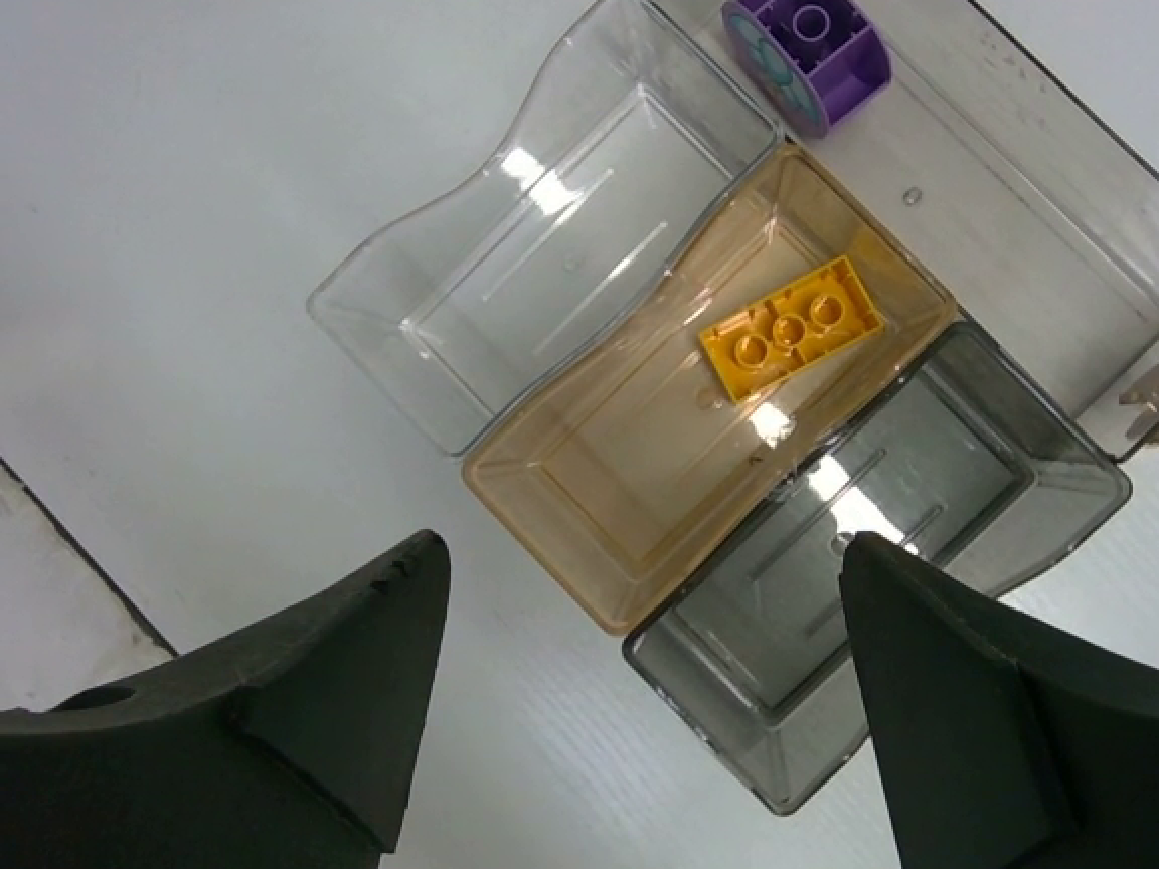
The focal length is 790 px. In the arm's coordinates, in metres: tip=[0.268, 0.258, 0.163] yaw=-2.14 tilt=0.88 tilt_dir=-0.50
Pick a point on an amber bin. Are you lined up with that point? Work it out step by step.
Amber bin: at (604, 471)
Where the gripper would land if lowered straight down: (685, 496)
Error right in the image ≈ -0.034 m
Error up in the image ≈ 0.010 m
Image right, in the arm's axes = (cos(yaw), sin(yaw)) = (cos(-2.14), sin(-2.14)) = (-0.539, -0.842)
Image up, in the arm's axes = (-sin(yaw), cos(yaw)) = (0.842, -0.539)
Move = error right · image right + error up · image up = -0.034 · (-0.539, -0.842) + 0.010 · (0.842, -0.539) = (0.027, 0.023) m
Goal = tip + move = (0.268, 0.258) + (0.027, 0.023) = (0.295, 0.281) m
Distance to move = √(0.027² + 0.023²) = 0.035 m
Lined up (within 0.02 m)? 0.035 ≥ 0.02, so no
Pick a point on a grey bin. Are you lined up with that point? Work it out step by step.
Grey bin: at (785, 610)
Where the gripper would land if lowered straight down: (685, 496)
Error right in the image ≈ 0.040 m
Error up in the image ≈ -0.047 m
Image right, in the arm's axes = (cos(yaw), sin(yaw)) = (cos(-2.14), sin(-2.14)) = (-0.539, -0.842)
Image up, in the arm's axes = (-sin(yaw), cos(yaw)) = (0.842, -0.539)
Move = error right · image right + error up · image up = 0.040 · (-0.539, -0.842) + (-0.047) · (0.842, -0.539) = (-0.061, -0.008) m
Goal = tip + move = (0.268, 0.258) + (-0.061, -0.008) = (0.207, 0.250) m
Distance to move = √((-0.061)² + (-0.008)²) = 0.062 m
Lined up (within 0.02 m)? 0.062 ≥ 0.02, so no
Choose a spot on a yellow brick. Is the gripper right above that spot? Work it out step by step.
Yellow brick: at (791, 320)
Where the gripper would land if lowered straight down: (685, 496)
Error right in the image ≈ 0.043 m
Error up in the image ≈ 0.069 m
Image right, in the arm's axes = (cos(yaw), sin(yaw)) = (cos(-2.14), sin(-2.14)) = (-0.539, -0.842)
Image up, in the arm's axes = (-sin(yaw), cos(yaw)) = (0.842, -0.539)
Move = error right · image right + error up · image up = 0.043 · (-0.539, -0.842) + 0.069 · (0.842, -0.539) = (0.035, -0.073) m
Goal = tip + move = (0.268, 0.258) + (0.035, -0.073) = (0.303, 0.185) m
Distance to move = √(0.035² + (-0.073)²) = 0.081 m
Lined up (within 0.02 m)? 0.081 ≥ 0.02, so no
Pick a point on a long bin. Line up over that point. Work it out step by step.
Long bin: at (1047, 200)
Where the gripper would land if lowered straight down: (685, 496)
Error right in the image ≈ 0.147 m
Error up in the image ≈ 0.118 m
Image right, in the arm's axes = (cos(yaw), sin(yaw)) = (cos(-2.14), sin(-2.14)) = (-0.539, -0.842)
Image up, in the arm's axes = (-sin(yaw), cos(yaw)) = (0.842, -0.539)
Move = error right · image right + error up · image up = 0.147 · (-0.539, -0.842) + 0.118 · (0.842, -0.539) = (0.020, -0.187) m
Goal = tip + move = (0.268, 0.258) + (0.020, -0.187) = (0.288, 0.071) m
Distance to move = √(0.020² + (-0.187)²) = 0.188 m
Lined up to begin with (within 0.02 m)? 0.188 ≥ 0.02, so no
